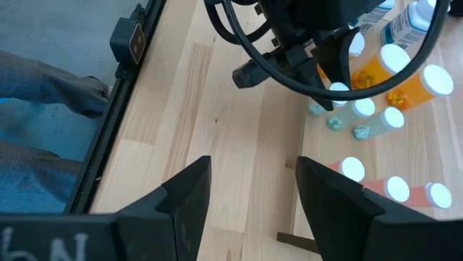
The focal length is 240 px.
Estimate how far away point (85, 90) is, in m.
0.837
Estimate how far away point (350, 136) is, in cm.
33.1
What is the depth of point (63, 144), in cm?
106.2
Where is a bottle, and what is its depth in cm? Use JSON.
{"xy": [367, 20], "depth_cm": 37.4}
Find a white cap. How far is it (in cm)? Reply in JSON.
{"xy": [436, 78], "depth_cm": 30.9}
